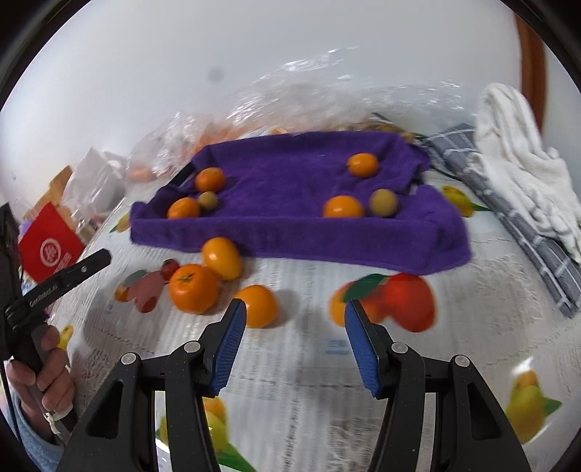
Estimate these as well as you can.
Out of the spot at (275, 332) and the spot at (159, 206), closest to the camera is the spot at (275, 332).
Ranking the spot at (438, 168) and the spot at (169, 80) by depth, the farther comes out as the spot at (169, 80).
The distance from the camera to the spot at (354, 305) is 10cm.
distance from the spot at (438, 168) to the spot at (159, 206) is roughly 40cm
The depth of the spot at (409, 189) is 22cm.
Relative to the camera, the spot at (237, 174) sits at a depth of 32cm.
